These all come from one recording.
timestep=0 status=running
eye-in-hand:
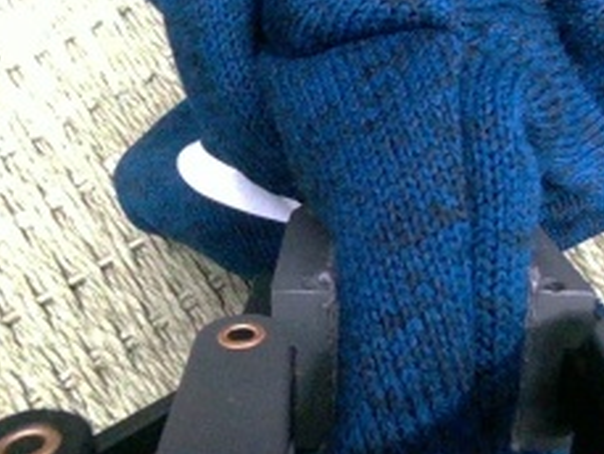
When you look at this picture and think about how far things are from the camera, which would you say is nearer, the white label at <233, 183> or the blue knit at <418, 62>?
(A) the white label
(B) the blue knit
(B)
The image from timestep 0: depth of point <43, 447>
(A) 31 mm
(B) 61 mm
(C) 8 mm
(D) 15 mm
(B)
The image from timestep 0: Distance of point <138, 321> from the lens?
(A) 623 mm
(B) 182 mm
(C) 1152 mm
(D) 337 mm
(B)
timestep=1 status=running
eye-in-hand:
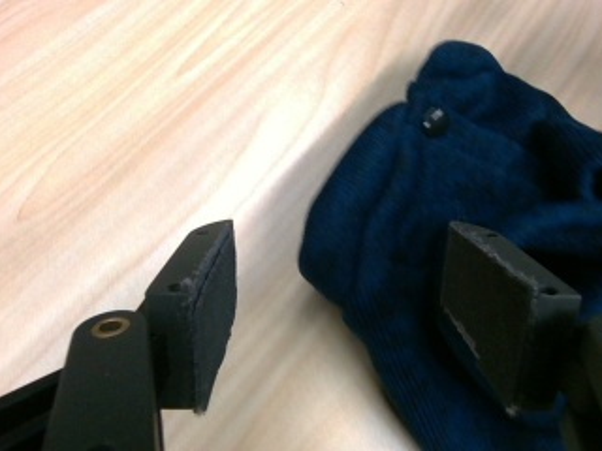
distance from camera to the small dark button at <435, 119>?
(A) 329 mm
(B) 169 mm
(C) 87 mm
(B)
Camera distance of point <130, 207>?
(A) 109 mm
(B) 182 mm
(B)
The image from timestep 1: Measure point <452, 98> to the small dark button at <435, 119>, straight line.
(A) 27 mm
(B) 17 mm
(B)
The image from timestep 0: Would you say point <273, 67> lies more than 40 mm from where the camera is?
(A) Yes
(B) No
(A)
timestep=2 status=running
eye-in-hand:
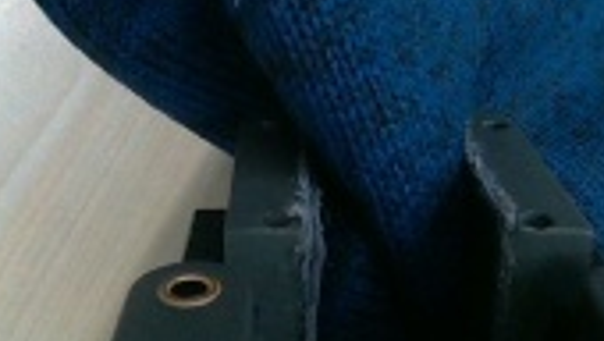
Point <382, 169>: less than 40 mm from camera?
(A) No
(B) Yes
(A)
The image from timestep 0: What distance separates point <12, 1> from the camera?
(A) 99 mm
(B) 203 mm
(B)
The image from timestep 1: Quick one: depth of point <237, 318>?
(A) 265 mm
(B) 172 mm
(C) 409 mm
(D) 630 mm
(B)
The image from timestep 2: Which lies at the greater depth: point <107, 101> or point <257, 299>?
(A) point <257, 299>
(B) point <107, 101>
(B)
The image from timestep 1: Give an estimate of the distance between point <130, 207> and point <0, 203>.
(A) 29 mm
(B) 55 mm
(B)
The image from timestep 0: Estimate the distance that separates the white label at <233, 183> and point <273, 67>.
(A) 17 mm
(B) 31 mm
(B)
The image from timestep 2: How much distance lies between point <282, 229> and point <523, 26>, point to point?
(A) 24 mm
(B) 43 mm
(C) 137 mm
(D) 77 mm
(D)
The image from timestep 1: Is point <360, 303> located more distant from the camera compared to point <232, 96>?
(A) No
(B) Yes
(A)
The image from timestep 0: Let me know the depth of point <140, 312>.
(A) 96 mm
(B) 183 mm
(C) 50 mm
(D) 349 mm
(B)
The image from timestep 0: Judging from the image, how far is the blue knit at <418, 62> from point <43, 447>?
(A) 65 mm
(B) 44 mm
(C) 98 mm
(A)
